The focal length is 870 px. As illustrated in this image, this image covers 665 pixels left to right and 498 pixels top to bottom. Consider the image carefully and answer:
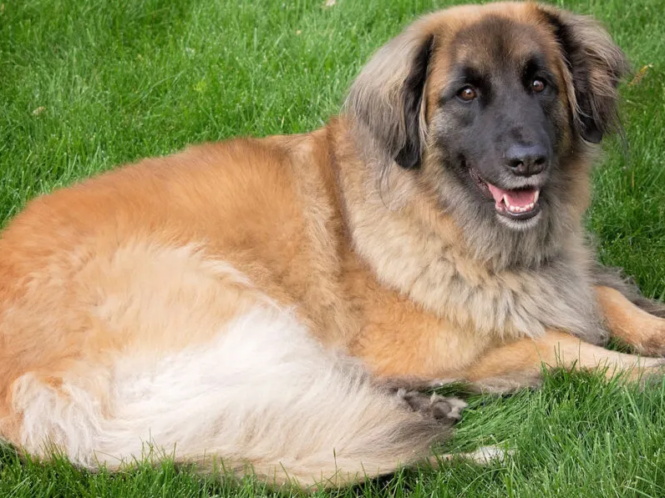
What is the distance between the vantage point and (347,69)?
5.35m

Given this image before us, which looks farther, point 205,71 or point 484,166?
point 205,71

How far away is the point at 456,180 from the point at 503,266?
417 mm

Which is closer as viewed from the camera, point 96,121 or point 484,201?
point 484,201

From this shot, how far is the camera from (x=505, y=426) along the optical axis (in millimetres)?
3157

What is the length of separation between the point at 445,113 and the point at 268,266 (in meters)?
0.94

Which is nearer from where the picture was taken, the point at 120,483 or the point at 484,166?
the point at 120,483

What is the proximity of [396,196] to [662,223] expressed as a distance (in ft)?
5.22

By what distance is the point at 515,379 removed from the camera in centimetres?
341

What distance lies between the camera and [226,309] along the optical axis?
10.8 ft

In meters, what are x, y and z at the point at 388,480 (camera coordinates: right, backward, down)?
(0.19, -2.87, 0.76)

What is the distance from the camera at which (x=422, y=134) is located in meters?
3.45

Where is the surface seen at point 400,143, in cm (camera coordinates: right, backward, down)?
(27, -345, -42)

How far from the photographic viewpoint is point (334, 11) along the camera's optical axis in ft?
19.3

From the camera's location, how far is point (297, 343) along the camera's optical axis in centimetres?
334

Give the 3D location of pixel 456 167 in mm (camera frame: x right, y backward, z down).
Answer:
(487, -3410, -322)

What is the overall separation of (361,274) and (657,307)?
135 cm

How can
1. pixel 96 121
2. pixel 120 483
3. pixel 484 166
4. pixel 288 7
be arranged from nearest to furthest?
pixel 120 483, pixel 484 166, pixel 96 121, pixel 288 7

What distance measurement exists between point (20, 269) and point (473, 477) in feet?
5.82

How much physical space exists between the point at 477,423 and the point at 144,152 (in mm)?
2597

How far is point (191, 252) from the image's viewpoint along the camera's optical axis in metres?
3.41

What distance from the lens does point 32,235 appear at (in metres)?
3.31

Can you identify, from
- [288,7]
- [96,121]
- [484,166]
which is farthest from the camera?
[288,7]
